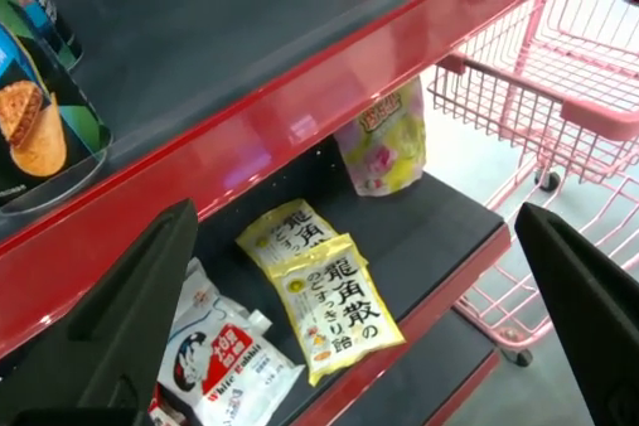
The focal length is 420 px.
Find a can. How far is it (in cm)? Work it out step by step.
Position in the image: (17, 131)
Edge pixels: (18, 33), (18, 212)
Size in pixels = 212 - 33 = 179 px
Real size ≈ 7.1 cm
Distance = focal length * real size / size in pixels = 420 * 7.1 / 179 = 16.7 cm
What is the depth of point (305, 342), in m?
0.551
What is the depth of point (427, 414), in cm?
87.5
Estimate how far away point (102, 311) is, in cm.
8.7
